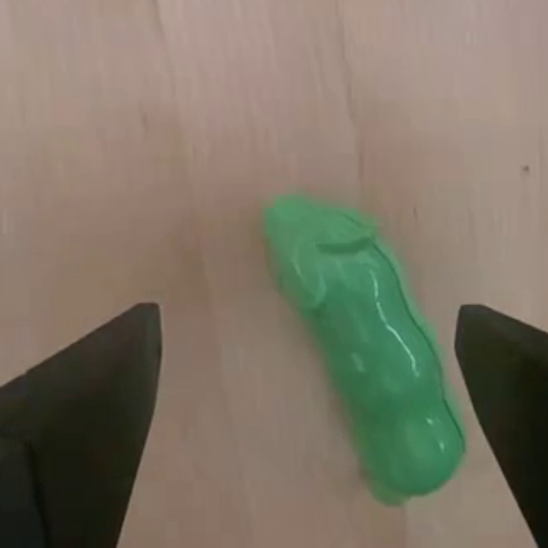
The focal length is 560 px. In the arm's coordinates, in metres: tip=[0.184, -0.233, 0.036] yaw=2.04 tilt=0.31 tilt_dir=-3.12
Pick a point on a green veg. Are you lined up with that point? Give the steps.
Green veg: at (365, 344)
Spot straight below the gripper: (264, 296)
Offset right in the image ≈ 0.020 m
Offset up in the image ≈ -0.008 m
Image right, in the arm's axes = (cos(yaw), sin(yaw)) = (cos(2.04), sin(2.04)) = (-0.452, 0.892)
Image up, in the arm's axes = (-sin(yaw), cos(yaw)) = (-0.892, -0.452)
Move = offset right * image right + offset up * image up = 0.020 * (-0.452, 0.892) + (-0.008) * (-0.892, -0.452) = (-0.002, 0.021) m
Goal = tip + move = (0.184, -0.233) + (-0.002, 0.021) = (0.182, -0.212) m
Length of the move = sqrt((-0.002)^2 + 0.021^2) = 0.021 m
Lined up (within 0.02 m)? 0.021 >= 0.02, so no
